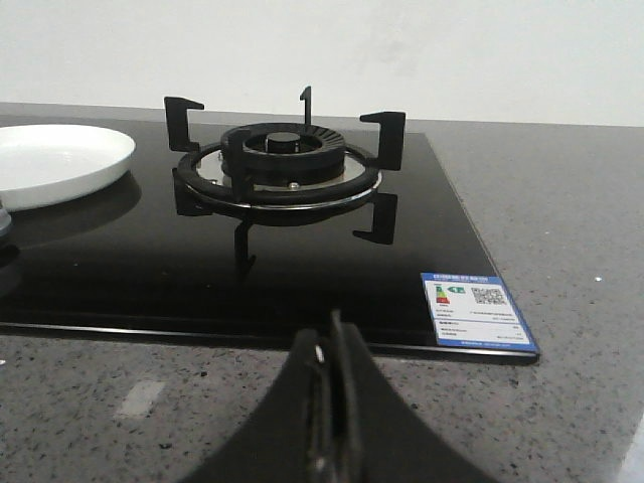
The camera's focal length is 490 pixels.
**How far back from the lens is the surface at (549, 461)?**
Around 177 mm

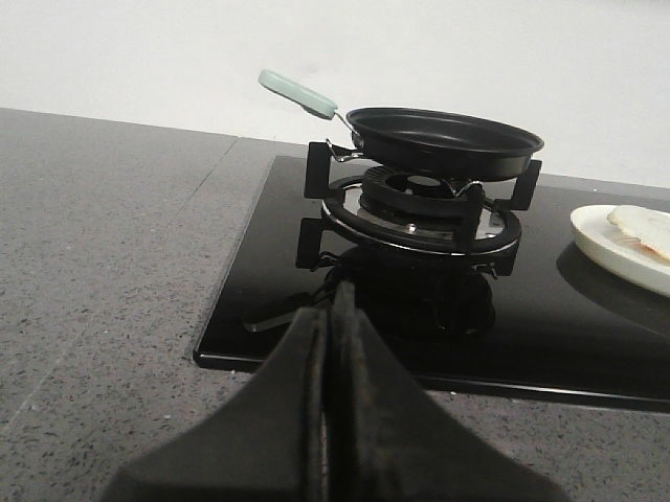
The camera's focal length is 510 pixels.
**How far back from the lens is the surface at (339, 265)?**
Around 364 mm

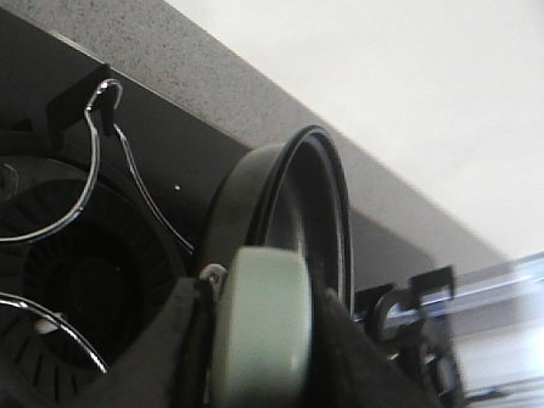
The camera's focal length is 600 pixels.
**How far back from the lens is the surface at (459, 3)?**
Around 515 mm

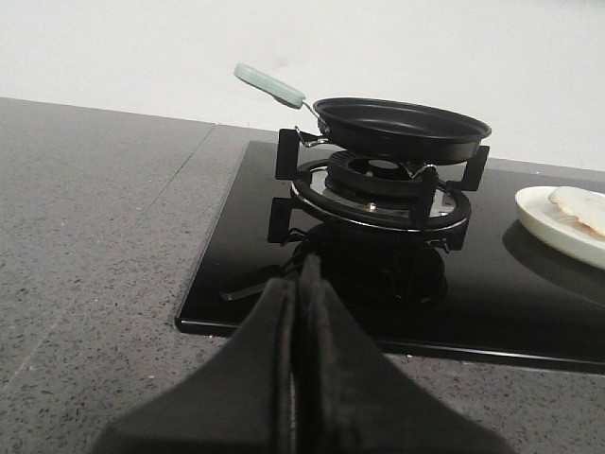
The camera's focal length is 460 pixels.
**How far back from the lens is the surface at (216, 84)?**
Around 699 mm

